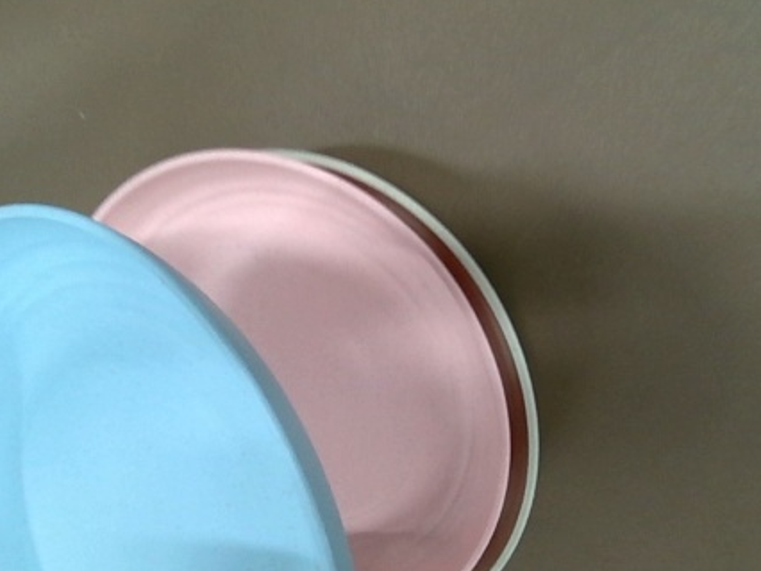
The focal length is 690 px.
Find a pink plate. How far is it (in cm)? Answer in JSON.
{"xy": [379, 325], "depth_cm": 24.6}
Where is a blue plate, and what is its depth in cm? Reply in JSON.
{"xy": [113, 525], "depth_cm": 21.7}
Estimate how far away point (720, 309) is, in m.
0.212
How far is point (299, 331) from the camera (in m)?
0.262
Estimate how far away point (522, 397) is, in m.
0.234
